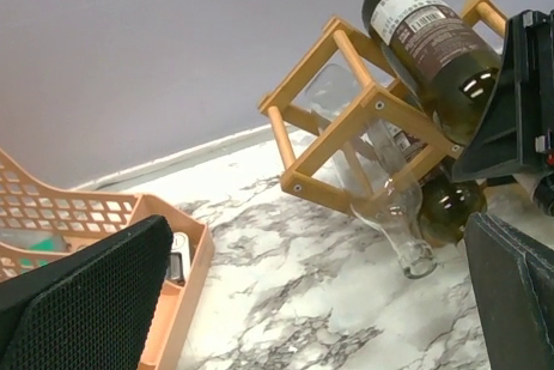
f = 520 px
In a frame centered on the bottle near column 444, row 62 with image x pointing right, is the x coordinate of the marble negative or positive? negative
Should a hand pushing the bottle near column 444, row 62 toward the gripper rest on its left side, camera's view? no
